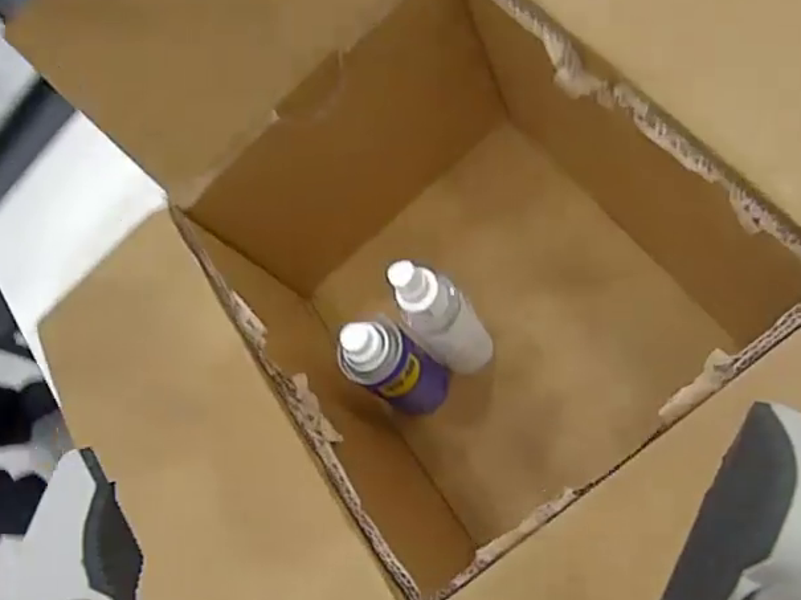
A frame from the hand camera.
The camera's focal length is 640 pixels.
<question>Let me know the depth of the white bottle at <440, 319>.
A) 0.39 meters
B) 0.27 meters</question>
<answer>A</answer>
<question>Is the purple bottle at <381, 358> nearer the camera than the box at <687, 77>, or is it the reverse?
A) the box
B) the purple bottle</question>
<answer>A</answer>
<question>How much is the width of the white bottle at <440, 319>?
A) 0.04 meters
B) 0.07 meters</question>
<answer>A</answer>
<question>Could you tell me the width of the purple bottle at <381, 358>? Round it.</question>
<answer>0.04 meters</answer>
